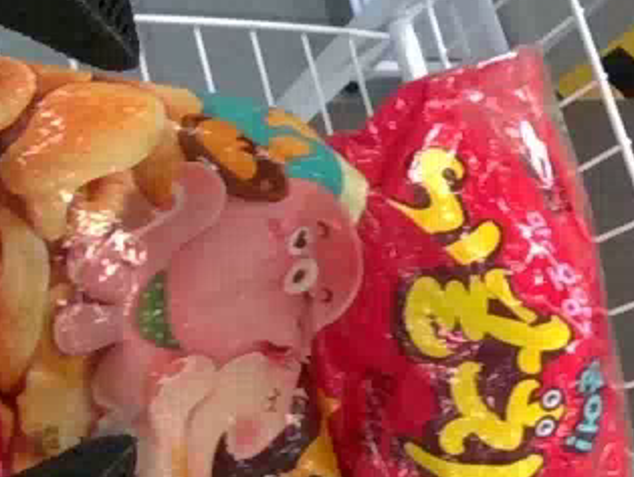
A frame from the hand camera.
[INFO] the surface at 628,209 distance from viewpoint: 70.9 cm
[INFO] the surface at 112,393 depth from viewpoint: 19.6 cm
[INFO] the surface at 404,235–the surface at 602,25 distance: 143.6 cm
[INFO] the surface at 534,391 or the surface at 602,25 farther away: The surface at 602,25
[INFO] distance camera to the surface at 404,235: 21.7 cm
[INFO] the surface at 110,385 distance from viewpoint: 19.6 cm
